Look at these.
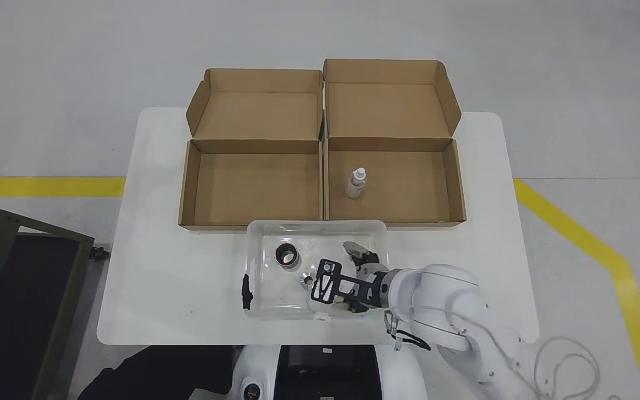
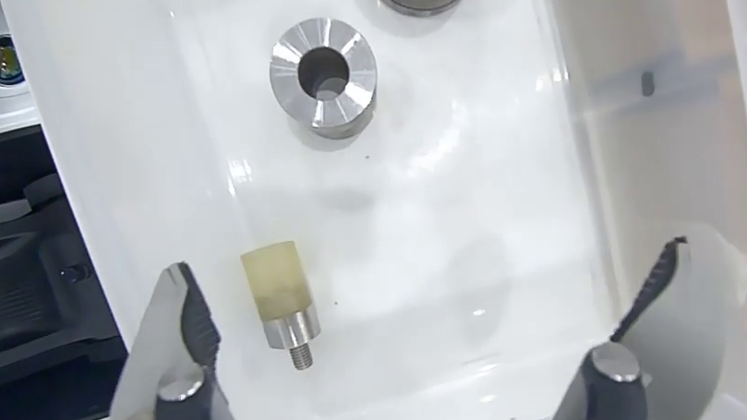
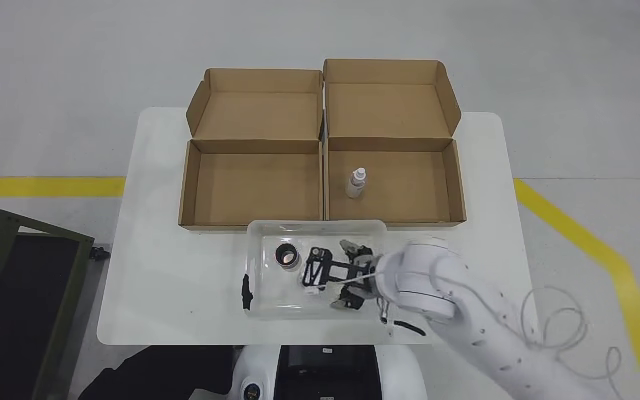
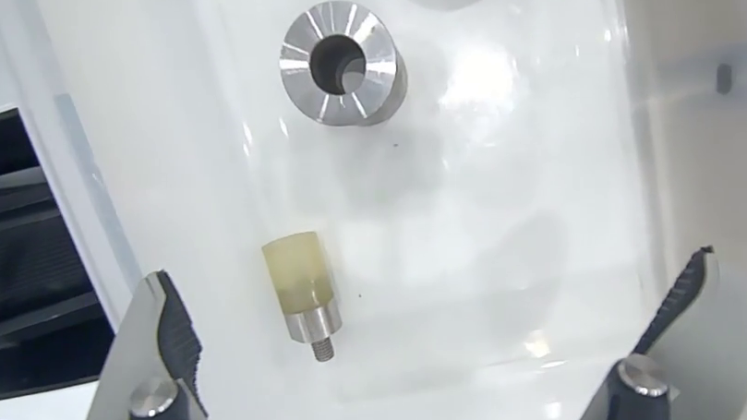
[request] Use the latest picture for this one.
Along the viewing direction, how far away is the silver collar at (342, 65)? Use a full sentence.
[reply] Relative to the camera, the silver collar at (342, 65) sits at a depth of 15.1cm.
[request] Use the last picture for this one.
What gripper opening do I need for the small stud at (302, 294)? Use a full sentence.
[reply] To fit around the small stud at (302, 294), the fingers should spread 2.6cm.
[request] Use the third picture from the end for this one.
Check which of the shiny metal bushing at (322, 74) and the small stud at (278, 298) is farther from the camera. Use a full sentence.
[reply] Of the shiny metal bushing at (322, 74) and the small stud at (278, 298), the one sitting further away is the small stud.
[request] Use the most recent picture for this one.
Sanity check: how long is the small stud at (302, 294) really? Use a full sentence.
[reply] The span of the small stud at (302, 294) along its longest direction is 6.5cm.
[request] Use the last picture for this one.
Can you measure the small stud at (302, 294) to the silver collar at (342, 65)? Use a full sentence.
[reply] The small stud at (302, 294) and the silver collar at (342, 65) sit about 10.3cm from each other.
